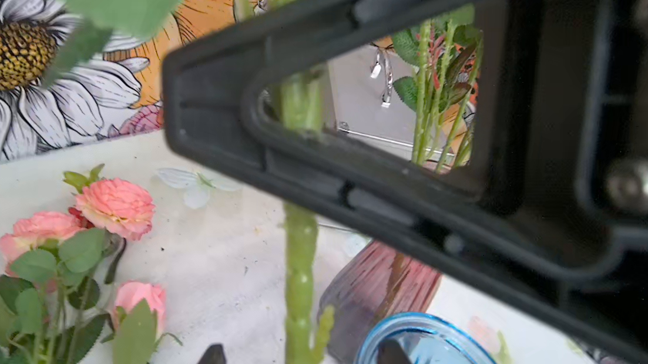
**Distance of the pink vase located at x=383, y=285 from the lens?
a) 80 cm b) 39 cm c) 164 cm d) 339 cm**
b) 39 cm

**I'd like the distance from the camera to the pink rose located at x=117, y=204.
a) 40 cm b) 77 cm**
a) 40 cm

**How long is the pink rose located at x=117, y=204, measured along its longest visible side?
a) 4 cm b) 7 cm**
b) 7 cm

